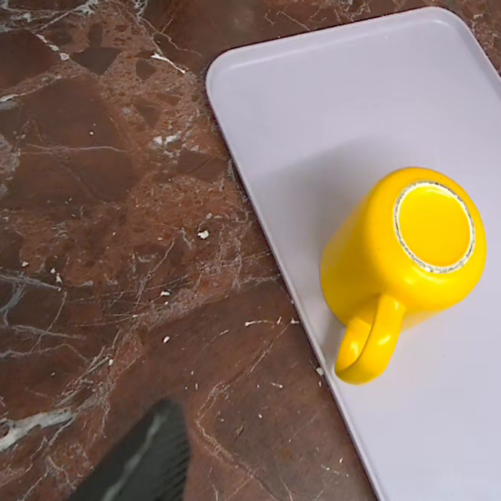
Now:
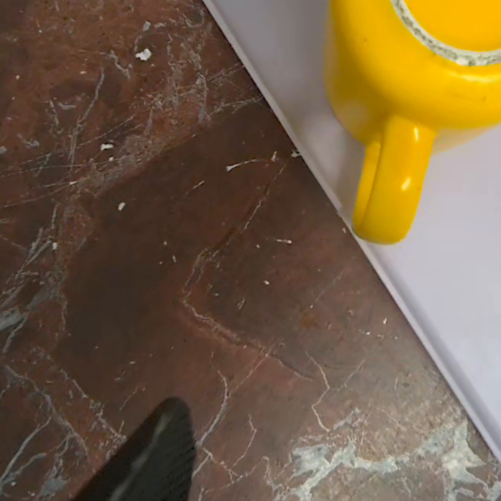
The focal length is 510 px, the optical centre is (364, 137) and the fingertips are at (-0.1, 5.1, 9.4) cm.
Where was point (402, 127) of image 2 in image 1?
[389, 301]
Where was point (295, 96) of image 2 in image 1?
[301, 281]
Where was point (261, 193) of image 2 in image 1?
[266, 346]
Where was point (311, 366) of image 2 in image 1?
[283, 491]
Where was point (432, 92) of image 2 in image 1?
[409, 283]
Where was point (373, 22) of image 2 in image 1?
[383, 240]
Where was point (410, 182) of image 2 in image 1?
[389, 338]
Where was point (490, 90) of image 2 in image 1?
[439, 288]
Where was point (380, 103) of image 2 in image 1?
[377, 286]
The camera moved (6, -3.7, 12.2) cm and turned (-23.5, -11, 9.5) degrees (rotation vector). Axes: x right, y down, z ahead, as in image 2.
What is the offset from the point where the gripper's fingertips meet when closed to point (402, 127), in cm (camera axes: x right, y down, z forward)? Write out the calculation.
In image 1: (389, 301)
Lens distortion: small
Corrected for the turn = (389, 301) rotated by (23.5, 11, -9.5) degrees = (496, 74)
Disparity in x = 496 - 402 = 94 px
Pixels from centre = 496 - 364 = 132 px
Depth = (focal length * move right - pixels from centre * move ahead) / disparity = (510 * 6 - 132 * 12.2) / 94 = (3060 - 1610.4) / 94 = 1449.6 / 94 = 15.4 cm
Right of the camera = (x - centre x) * depth / focal length = (402 - 364) * 15.4 / 510 = 1.1 cm
Down from the camera = (y - centre y) * depth / focal length = (127 - 137) * 15.4 / 510 = -0.3 cm
Offset = (right, down, depth) - fingertips = (1.1, -0.3, 15.4) - (-0.1, 5.1, 9.4) = (1.2, -5.4, 6.0) cm
Between the fingers? no
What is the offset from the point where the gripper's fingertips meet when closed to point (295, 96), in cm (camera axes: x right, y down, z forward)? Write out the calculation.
In image 1: (301, 281)
Lens distortion: small
Corrected for the turn = (301, 281) rotated by (23.5, 11, -9.5) degrees = (407, 68)
Disparity in x = 407 - 295 = 112 px
Pixels from centre = 407 - 364 = 43 px
Depth = (focal length * move right - pixels from centre * move ahead) / disparity = (510 * 6 - 43 * 12.2) / 112 = (3060 - 524.6) / 112 = 2535.4 / 112 = 22.6 cm
Right of the camera = (x - centre x) * depth / focal length = (295 - 364) * 22.6 / 510 = -3.1 cm
Down from the camera = (y - centre y) * depth / focal length = (96 - 137) * 22.6 / 510 = -1.8 cm
Offset = (right, down, depth) - fingertips = (-3.1, -1.8, 22.6) - (-0.1, 5.1, 9.4) = (-3.0, -6.9, 13.2) cm
Between the fingers? no
